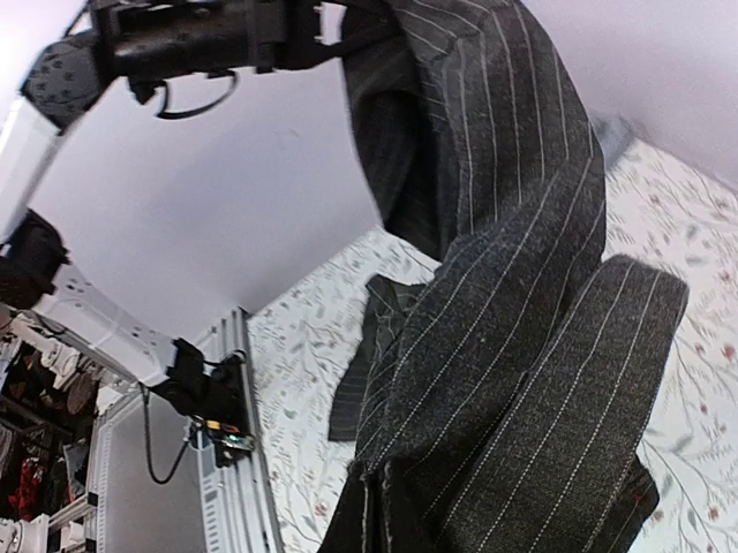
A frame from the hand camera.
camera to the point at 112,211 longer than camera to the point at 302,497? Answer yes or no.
Yes.
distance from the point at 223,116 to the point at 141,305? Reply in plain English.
The segment joining the point at 223,116 and the point at 141,305 has a length of 40.5 cm.
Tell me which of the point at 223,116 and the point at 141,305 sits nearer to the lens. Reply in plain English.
The point at 223,116 and the point at 141,305 differ in depth, and the closer of them is the point at 223,116.
